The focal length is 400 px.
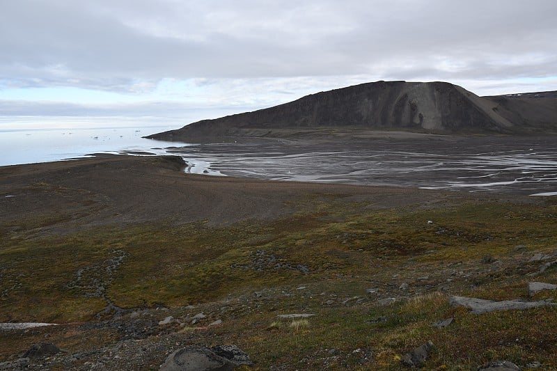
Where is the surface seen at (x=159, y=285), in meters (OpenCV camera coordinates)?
(-8.03, 6.78, 27.22)

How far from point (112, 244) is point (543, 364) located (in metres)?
37.0

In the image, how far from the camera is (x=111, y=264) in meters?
32.6

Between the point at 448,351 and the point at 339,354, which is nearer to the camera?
the point at 448,351

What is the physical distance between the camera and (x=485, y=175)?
72500 millimetres

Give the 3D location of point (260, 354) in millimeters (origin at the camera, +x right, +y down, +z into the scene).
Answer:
(-519, 4756, 11312)

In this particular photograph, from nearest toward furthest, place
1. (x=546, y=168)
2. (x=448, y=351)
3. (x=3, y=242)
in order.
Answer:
1. (x=448, y=351)
2. (x=3, y=242)
3. (x=546, y=168)

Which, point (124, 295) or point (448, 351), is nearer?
point (448, 351)

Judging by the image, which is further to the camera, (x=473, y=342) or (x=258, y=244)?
(x=258, y=244)

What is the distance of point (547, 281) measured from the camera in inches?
494

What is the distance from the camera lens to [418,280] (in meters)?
20.2

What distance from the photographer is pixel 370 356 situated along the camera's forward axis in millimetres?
9477

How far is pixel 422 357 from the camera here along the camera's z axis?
332 inches

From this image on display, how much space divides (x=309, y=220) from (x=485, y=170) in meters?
51.4

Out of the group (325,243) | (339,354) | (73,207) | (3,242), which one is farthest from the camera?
(73,207)

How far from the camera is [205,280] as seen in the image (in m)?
27.6

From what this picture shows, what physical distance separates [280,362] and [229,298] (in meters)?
12.8

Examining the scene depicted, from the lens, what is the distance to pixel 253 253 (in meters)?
32.8

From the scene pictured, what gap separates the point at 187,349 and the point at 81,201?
5677cm

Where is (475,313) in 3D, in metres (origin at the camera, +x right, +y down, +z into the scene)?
(5.09, 3.30, 10.38)

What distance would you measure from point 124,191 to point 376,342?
61811 millimetres

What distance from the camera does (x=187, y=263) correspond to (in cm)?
3172

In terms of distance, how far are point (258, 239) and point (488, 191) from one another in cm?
3645
